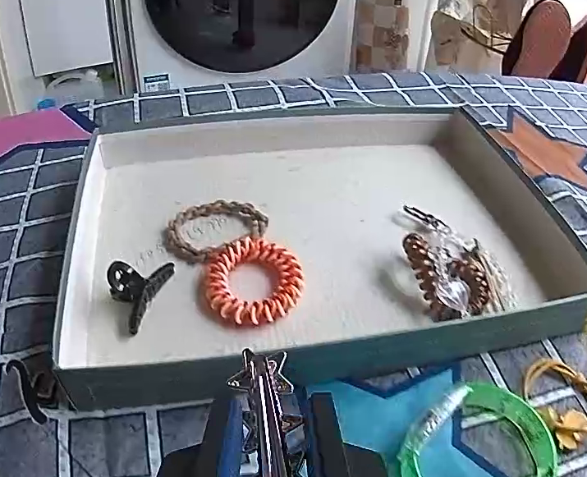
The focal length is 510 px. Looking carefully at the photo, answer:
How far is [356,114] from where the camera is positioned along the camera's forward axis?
1.257 ft

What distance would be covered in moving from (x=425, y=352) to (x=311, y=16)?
1.207 m

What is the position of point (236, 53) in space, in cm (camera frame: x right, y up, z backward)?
(-14.5, 48.7, -126.6)

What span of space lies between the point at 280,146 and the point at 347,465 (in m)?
0.318

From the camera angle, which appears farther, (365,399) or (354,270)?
(354,270)

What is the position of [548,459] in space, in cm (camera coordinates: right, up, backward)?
(11.9, -9.9, -19.6)

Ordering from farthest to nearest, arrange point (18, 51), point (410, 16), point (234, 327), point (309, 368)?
point (410, 16) → point (18, 51) → point (234, 327) → point (309, 368)

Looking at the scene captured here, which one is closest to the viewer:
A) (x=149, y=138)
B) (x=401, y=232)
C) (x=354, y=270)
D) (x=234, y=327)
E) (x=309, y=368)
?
(x=309, y=368)

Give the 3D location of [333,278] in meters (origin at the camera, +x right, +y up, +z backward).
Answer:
(0.023, -0.023, -0.285)

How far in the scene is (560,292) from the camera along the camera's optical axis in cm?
28.4

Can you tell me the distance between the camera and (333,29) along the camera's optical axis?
1.312m

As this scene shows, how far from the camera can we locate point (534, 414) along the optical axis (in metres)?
0.208

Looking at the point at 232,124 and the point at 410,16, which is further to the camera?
the point at 410,16

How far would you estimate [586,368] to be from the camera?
0.246 meters

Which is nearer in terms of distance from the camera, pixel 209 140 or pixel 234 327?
pixel 234 327

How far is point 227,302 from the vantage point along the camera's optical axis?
25.4cm

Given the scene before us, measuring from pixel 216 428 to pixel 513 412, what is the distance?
0.583 feet

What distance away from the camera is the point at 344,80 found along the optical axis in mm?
507

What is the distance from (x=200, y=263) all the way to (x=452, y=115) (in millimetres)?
244

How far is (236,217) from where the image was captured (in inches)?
12.62

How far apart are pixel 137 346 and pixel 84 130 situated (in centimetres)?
25.2

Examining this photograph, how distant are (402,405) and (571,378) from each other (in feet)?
0.327

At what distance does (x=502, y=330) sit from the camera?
239 millimetres
